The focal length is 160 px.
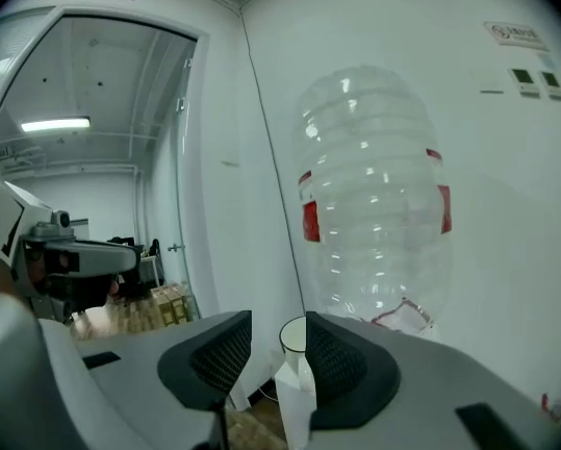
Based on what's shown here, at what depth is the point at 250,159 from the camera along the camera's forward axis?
70.4 cm

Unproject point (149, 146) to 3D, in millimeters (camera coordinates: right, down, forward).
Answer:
(-3033, -1895, 2843)

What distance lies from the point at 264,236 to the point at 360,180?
54.7cm

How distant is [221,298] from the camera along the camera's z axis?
62.5 centimetres

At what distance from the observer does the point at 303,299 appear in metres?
0.56

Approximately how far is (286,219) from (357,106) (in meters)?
0.46

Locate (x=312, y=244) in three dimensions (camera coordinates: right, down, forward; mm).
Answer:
(47, 28, 224)

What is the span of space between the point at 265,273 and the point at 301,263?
0.671 feet

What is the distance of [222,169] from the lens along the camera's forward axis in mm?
681

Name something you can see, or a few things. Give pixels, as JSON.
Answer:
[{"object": "cup", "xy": [295, 333]}]

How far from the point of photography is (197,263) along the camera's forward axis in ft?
1.89

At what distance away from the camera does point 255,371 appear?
69.4 cm

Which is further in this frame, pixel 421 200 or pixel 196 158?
pixel 196 158

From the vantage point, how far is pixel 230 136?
71.9 cm

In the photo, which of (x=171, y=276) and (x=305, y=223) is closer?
(x=305, y=223)

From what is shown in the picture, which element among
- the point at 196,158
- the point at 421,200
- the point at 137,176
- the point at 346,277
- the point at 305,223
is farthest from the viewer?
the point at 137,176

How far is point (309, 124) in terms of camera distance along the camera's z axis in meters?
0.20

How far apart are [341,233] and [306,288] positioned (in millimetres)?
436
